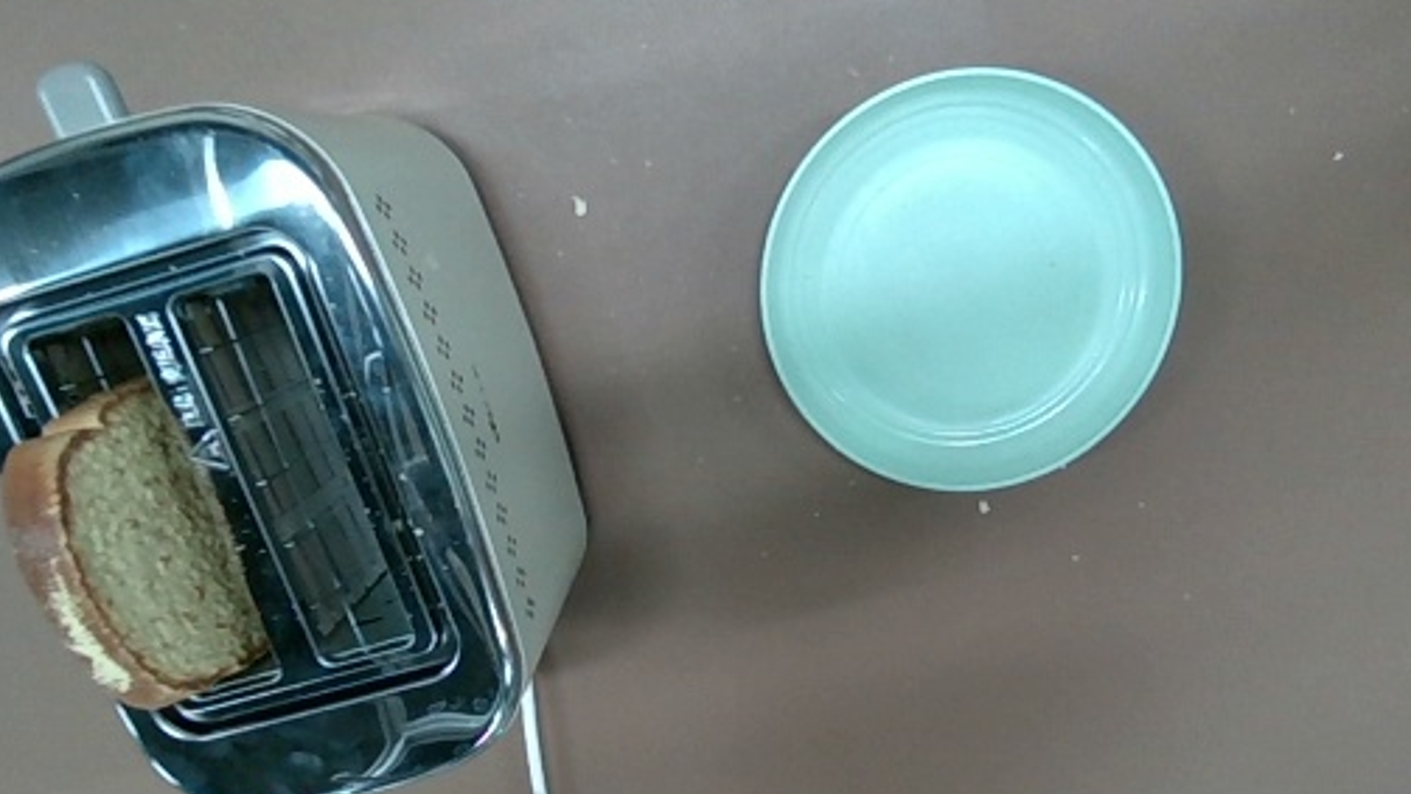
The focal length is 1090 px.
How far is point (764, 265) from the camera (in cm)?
50.7
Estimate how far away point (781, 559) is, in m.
0.576
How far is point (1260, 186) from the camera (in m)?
0.523
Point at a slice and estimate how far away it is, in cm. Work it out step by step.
Pixel: (116, 520)
Opposite edges: (59, 415), (197, 691)
Span in the image = √((197 - 59)² + (691 - 415)²) = 309 px
True span ≈ 10.2 cm
Distance from the camera = focal length × true span / span in the image = 1090 × 10.2 / 309 = 36.0 cm
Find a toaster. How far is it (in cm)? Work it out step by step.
Pixel: (301, 281)
Opposite edges: (146, 115), (412, 779)
Span in the image = √((412 - 146)² + (779 - 115)²) = 715 px
True span ≈ 24.3 cm
Distance from the camera = focal length × true span / span in the image = 1090 × 24.3 / 715 = 37.0 cm
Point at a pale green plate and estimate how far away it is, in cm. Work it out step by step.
Pixel: (969, 270)
Opposite edges: (970, 71), (970, 489)
Span in the image = 489 - 71 = 418 px
True span ≈ 19.8 cm
Distance from the camera = focal length × true span / span in the image = 1090 × 19.8 / 418 = 51.6 cm
